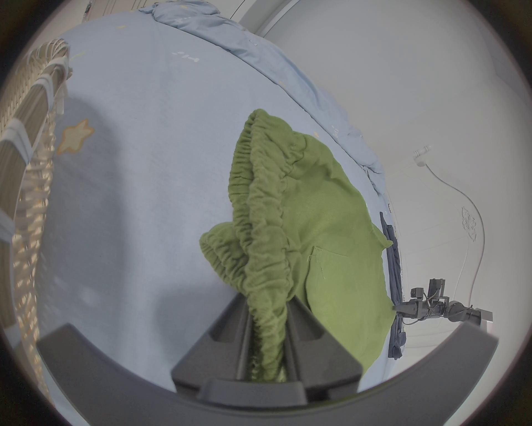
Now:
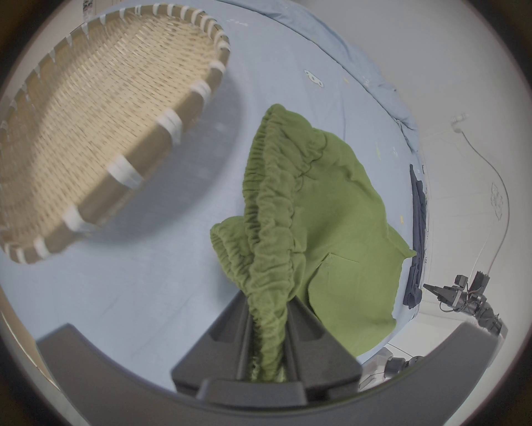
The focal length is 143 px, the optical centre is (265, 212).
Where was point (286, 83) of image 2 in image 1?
[229, 154]
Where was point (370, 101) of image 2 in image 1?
[339, 154]
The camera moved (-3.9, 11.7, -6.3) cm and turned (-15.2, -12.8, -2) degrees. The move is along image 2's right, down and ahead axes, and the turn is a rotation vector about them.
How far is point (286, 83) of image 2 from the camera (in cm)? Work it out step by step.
In image 1: (229, 154)
Lens distortion: too large to triangulate
Depth by eye ≈ 18.1 cm
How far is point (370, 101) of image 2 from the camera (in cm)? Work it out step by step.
In image 1: (339, 154)
Lens distortion: too large to triangulate
Depth by eye ≈ 35.0 cm
